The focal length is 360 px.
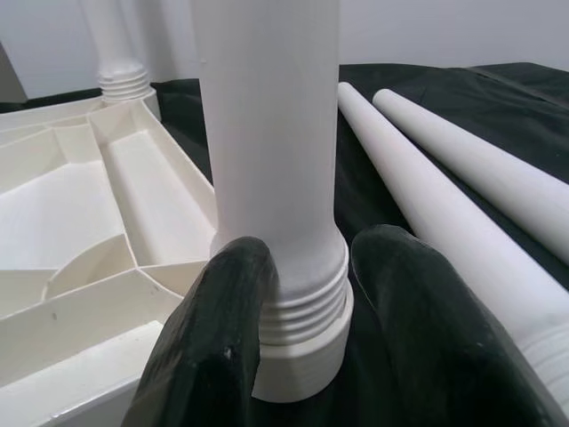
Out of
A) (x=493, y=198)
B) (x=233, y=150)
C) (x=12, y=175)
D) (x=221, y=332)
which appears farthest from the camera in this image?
(x=12, y=175)

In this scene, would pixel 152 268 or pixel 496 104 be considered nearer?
pixel 152 268

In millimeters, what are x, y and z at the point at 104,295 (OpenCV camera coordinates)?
(-67, 32, 134)

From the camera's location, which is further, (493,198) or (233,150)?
(493,198)

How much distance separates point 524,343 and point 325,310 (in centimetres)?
6.0

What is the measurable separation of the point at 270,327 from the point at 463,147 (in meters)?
0.207

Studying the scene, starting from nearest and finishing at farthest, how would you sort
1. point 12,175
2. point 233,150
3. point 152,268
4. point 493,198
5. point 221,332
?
1. point 221,332
2. point 233,150
3. point 152,268
4. point 493,198
5. point 12,175

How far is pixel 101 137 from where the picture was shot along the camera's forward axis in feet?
1.146

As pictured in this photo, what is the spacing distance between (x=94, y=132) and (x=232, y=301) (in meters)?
0.338

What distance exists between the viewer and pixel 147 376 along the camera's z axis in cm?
6.0

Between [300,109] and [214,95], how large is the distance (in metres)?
0.021

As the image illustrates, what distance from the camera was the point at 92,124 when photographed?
1.115 feet

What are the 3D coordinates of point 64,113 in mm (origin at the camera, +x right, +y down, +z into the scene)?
(-210, -92, 341)

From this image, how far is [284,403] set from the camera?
11.6cm

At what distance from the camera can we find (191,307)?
64mm

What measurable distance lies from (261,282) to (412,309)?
0.105 feet

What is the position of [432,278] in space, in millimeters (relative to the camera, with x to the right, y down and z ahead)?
(28, 13, 67)

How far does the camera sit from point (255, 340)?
7.2cm

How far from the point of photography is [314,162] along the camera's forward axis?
9.2 centimetres

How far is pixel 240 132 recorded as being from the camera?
0.286 ft

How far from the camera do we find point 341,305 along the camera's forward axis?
11.4 centimetres

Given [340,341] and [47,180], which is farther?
[47,180]

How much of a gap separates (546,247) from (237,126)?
0.182m
